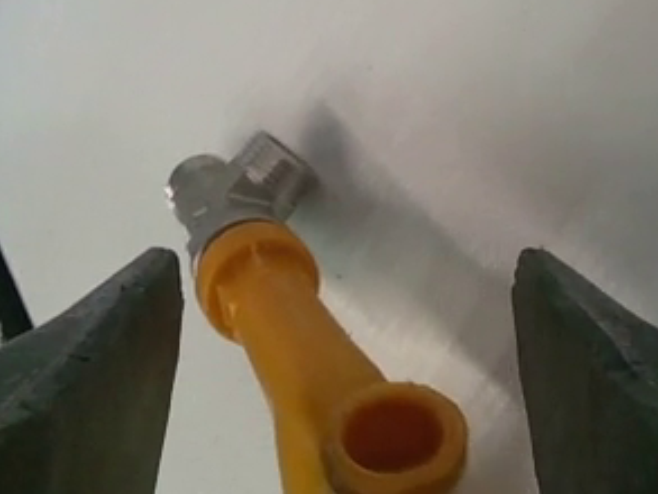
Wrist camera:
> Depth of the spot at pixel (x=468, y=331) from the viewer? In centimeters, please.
approximately 19 centimeters
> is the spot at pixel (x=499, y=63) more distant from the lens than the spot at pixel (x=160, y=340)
yes
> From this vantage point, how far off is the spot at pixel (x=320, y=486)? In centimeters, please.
approximately 14 centimeters
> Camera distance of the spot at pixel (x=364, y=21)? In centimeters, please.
approximately 22 centimeters
